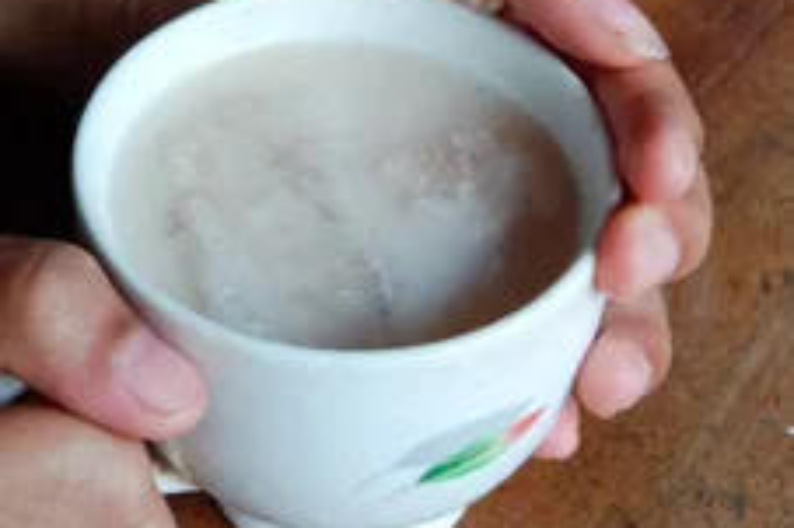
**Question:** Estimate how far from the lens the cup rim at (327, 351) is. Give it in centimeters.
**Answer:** Roughly 49.4 centimeters from the viewpoint.

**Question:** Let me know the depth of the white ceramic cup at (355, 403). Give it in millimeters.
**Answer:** About 495 millimeters from the camera.

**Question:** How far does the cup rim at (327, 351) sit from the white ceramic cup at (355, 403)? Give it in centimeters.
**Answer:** They're about 1.1 centimeters apart.

